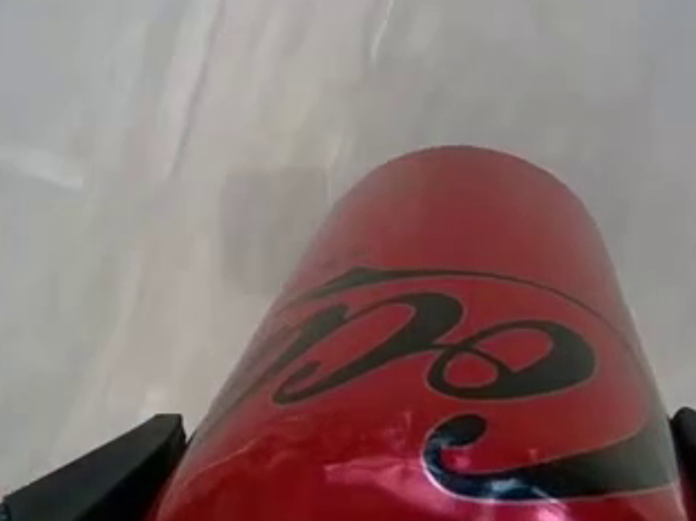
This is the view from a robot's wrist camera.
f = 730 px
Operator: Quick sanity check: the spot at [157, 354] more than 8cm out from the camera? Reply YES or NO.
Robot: YES
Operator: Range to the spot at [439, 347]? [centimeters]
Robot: ~7.8cm
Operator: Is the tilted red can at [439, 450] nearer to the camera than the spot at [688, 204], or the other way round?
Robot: the tilted red can at [439, 450]
